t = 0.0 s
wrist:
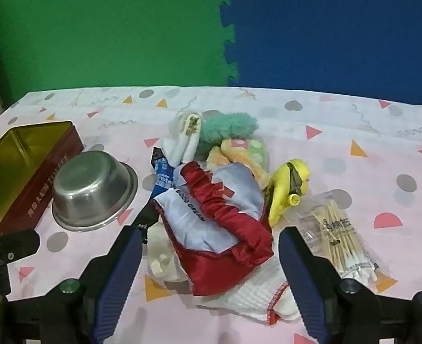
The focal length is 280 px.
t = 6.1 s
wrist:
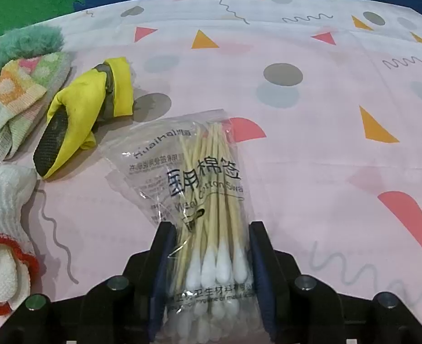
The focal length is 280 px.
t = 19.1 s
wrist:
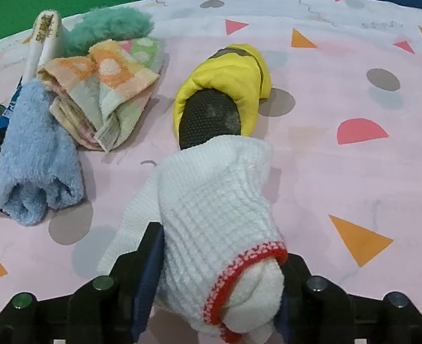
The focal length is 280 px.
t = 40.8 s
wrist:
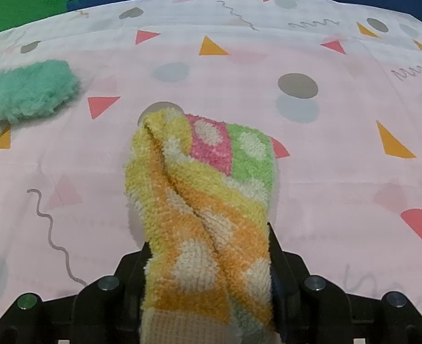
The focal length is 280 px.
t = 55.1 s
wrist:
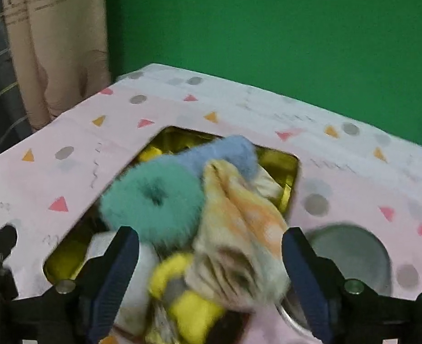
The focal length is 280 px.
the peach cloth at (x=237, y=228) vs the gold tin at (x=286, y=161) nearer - the peach cloth
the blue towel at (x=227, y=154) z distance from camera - 273 millimetres
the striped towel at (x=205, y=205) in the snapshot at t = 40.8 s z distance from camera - 91 millimetres
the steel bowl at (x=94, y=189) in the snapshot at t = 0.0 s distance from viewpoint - 311 millimetres
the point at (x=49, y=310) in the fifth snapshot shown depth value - 64 millimetres
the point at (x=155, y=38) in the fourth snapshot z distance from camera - 249 millimetres
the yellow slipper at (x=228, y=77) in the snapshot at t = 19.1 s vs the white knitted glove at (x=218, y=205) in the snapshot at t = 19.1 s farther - the yellow slipper
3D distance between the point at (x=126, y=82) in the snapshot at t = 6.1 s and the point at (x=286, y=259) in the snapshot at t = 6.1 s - 138 millimetres
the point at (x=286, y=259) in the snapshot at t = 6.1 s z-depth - 96 millimetres
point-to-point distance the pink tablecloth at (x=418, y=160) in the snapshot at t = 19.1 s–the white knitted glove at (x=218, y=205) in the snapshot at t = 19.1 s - 136 millimetres
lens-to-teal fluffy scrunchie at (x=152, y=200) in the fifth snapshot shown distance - 218 millimetres
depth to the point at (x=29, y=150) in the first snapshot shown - 461 millimetres
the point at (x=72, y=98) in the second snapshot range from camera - 152 millimetres
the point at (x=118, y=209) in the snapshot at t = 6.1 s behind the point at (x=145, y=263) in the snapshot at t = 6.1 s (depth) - 53 millimetres
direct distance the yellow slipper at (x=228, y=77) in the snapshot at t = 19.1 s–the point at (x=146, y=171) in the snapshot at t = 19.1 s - 73 millimetres
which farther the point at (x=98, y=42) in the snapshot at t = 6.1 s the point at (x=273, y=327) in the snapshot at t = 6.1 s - the point at (x=98, y=42) in the snapshot at t = 6.1 s
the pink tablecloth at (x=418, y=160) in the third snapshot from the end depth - 142 millimetres
